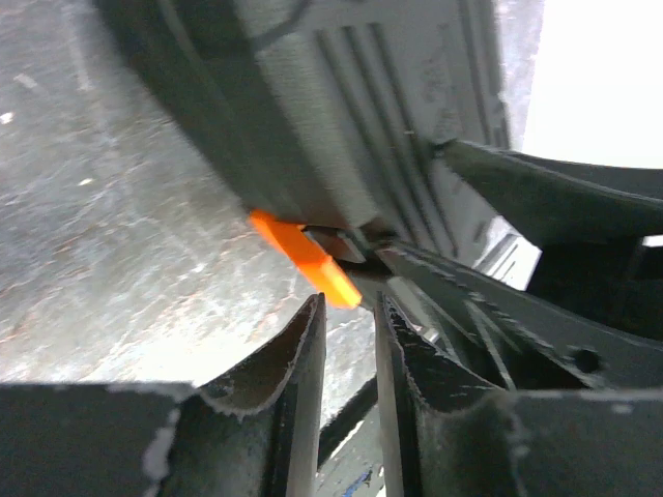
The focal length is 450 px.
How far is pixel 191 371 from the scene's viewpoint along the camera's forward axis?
0.638ft

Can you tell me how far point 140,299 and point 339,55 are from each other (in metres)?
0.110

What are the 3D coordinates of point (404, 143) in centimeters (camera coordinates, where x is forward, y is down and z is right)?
(16.1, -3.8, 2.6)

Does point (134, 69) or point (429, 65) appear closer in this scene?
point (134, 69)

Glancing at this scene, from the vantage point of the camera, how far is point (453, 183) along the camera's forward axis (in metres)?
0.209

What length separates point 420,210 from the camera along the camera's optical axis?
0.185 meters

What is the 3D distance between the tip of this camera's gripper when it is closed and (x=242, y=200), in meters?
0.068

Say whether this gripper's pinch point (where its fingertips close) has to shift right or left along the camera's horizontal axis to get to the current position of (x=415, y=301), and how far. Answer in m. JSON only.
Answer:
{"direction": "right", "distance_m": 0.029}

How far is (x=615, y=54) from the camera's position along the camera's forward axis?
526 mm

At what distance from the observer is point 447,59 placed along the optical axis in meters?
0.173

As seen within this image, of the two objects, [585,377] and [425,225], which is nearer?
[585,377]

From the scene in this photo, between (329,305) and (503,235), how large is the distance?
1.347 feet

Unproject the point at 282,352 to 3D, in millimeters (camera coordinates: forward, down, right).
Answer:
(95, 22, -10)

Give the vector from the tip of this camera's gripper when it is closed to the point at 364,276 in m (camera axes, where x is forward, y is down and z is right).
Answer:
(0.031, -0.008, 0.007)

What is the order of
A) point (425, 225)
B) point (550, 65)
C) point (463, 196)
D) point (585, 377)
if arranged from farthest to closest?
point (550, 65) → point (463, 196) → point (425, 225) → point (585, 377)

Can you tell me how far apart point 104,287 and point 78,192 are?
3.3 centimetres

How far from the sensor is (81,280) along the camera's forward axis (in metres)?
0.147

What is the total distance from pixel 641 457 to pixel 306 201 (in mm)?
130

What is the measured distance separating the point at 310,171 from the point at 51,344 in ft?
0.320

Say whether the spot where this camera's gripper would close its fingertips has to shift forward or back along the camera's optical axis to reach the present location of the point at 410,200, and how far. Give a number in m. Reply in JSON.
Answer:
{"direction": "forward", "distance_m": 0.026}

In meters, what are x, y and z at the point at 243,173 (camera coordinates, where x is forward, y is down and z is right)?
(0.160, -0.026, -0.030)

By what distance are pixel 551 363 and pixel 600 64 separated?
1.798 feet

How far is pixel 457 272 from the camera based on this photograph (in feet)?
0.510

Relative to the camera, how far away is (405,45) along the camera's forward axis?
0.145 m

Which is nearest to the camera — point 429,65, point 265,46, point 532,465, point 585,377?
point 532,465

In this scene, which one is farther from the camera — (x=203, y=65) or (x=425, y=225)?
(x=425, y=225)

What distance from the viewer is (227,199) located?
18.8cm
